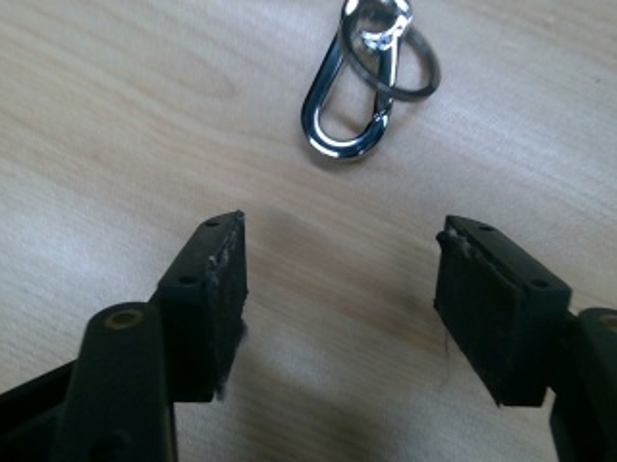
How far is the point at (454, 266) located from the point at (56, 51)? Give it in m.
0.123

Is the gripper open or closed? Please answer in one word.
Open

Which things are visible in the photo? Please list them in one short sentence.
A metal clip with a ring, two gripper fingers and a wood-grain surface are visible.

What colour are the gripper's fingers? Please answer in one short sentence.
The gripper's fingers are black.

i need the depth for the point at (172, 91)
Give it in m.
0.119

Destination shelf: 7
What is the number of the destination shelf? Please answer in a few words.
Shelf 7

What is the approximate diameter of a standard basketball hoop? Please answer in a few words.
About 45 centimetres

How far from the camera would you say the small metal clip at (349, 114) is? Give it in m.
0.118

